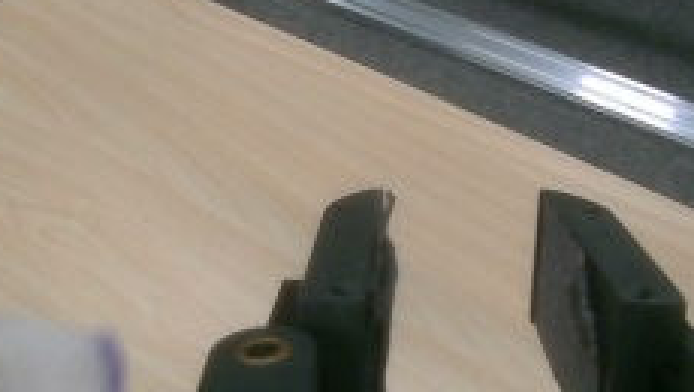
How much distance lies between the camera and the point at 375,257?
8.2 centimetres

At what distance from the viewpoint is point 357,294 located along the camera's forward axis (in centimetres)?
7.2

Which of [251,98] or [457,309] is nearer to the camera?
[457,309]

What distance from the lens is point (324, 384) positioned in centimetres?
7.2

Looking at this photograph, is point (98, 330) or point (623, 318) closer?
point (623, 318)

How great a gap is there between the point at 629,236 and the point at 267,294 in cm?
23.6

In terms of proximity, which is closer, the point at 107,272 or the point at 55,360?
the point at 55,360

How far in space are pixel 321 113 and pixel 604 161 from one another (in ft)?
2.72

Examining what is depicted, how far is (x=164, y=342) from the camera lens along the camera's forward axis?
0.983ft

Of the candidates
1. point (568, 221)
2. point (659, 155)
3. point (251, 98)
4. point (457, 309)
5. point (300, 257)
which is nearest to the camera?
point (568, 221)

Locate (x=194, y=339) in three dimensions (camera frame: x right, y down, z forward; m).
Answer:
(-0.067, 0.064, 0.298)

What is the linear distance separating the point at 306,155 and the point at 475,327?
0.13 m

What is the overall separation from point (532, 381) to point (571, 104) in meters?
0.94

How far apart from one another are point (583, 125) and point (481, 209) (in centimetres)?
86.7

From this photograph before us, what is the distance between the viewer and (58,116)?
37.8 cm

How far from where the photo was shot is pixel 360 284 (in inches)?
2.92

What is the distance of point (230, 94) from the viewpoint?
374 millimetres

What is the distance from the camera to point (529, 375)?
0.891 ft

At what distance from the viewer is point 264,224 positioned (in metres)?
0.33

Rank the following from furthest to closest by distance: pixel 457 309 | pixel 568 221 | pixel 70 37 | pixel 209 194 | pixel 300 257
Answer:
pixel 70 37 > pixel 209 194 > pixel 300 257 > pixel 457 309 > pixel 568 221

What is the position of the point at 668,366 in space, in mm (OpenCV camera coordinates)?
(36, 19, 71)

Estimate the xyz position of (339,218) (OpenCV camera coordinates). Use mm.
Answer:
(-1, 3, 93)

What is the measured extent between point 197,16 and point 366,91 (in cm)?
12.4
